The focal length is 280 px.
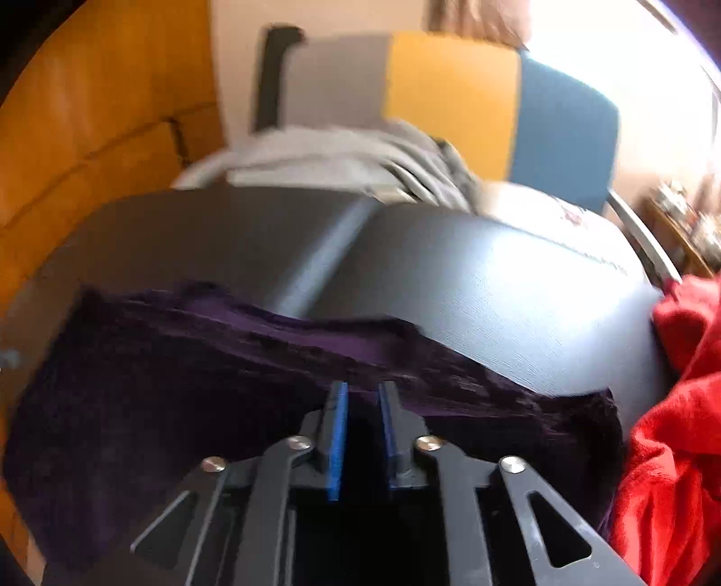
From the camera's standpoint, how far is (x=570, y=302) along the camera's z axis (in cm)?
21.3

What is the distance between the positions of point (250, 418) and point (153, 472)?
2.87 inches

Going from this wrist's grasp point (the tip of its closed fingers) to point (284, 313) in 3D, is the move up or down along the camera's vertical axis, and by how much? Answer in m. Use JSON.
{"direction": "up", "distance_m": 0.039}

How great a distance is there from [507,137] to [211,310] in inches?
32.74

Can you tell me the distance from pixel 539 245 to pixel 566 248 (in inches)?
2.03

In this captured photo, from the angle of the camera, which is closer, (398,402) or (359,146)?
(398,402)

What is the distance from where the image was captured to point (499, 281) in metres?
0.228

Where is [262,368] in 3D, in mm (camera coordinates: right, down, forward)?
(-52, 28, 141)

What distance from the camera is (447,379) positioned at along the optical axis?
0.137m

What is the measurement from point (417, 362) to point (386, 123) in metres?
0.746

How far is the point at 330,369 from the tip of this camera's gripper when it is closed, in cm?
2.4

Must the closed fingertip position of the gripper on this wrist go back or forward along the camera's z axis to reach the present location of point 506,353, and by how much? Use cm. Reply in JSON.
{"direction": "forward", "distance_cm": 4.9}

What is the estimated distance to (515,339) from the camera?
0.186 meters

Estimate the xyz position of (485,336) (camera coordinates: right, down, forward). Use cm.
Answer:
(9.3, 1.5, 18.8)

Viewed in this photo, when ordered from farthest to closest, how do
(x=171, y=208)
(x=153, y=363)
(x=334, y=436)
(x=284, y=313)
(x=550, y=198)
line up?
(x=550, y=198), (x=171, y=208), (x=284, y=313), (x=153, y=363), (x=334, y=436)

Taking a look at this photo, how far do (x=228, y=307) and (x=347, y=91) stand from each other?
0.816 meters

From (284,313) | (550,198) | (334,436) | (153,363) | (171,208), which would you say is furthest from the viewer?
(550,198)

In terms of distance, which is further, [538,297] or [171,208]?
[171,208]

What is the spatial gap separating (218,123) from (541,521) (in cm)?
153.4

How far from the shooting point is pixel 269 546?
0.040 metres

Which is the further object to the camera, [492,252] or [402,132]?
[402,132]

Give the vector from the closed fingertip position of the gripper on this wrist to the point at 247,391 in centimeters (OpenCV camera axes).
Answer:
(-5.8, 0.2, 0.2)

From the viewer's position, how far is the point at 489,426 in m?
0.115

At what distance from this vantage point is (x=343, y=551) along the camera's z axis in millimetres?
86

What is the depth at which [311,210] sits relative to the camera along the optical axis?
0.311 m

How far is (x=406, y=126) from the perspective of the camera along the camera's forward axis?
0.603 m

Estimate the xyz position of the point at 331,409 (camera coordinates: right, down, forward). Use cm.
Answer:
(-0.9, 3.2, 9.1)
